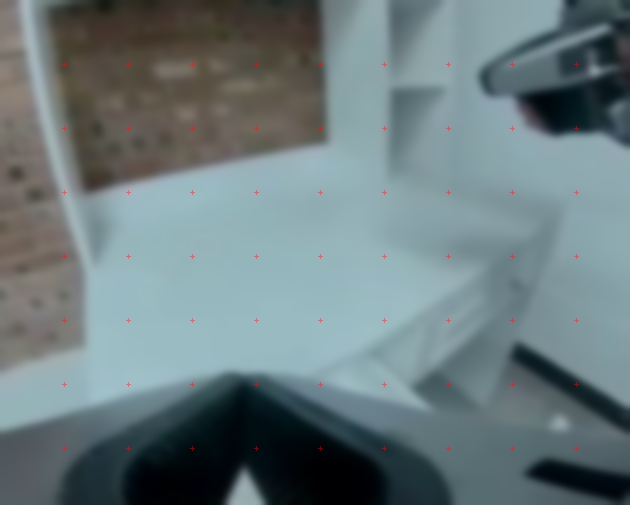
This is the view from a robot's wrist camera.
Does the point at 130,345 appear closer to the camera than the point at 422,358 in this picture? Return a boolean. True
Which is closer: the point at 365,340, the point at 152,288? The closer one is the point at 365,340.
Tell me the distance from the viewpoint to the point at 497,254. Approximately 56.5 cm.
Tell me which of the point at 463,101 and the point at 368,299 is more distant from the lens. It's the point at 463,101.
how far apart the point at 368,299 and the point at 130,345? Best guess: 32.3 cm.
